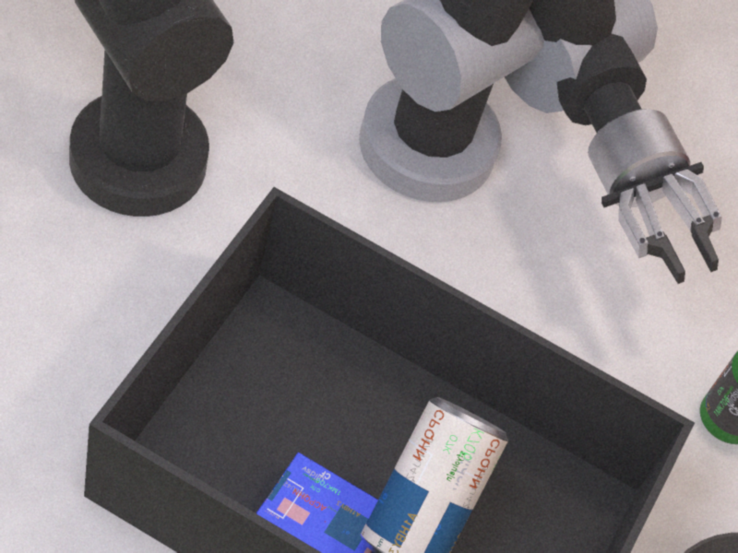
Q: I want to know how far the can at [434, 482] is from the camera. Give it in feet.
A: approx. 3.9 ft
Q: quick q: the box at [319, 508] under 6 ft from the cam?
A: yep
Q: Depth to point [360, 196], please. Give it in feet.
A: approx. 4.8 ft
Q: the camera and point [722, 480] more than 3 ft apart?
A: yep
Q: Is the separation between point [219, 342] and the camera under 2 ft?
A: nope
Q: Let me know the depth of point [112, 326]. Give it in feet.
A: approx. 4.4 ft
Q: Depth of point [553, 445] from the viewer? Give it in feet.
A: approx. 4.5 ft
